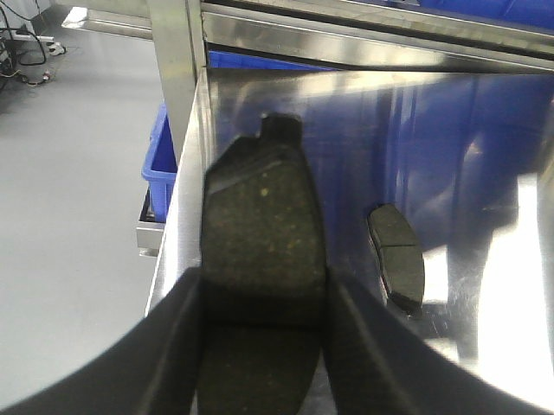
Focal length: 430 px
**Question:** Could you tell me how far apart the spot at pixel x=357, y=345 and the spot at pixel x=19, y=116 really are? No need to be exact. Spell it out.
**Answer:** one hundred ninety-one centimetres

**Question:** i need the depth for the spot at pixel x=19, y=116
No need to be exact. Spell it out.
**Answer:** one hundred sixty-nine centimetres

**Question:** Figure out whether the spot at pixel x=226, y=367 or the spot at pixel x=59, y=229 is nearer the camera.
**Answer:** the spot at pixel x=226, y=367

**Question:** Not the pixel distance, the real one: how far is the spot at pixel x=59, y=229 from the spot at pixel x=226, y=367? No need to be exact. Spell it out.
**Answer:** one hundred thirty-six centimetres

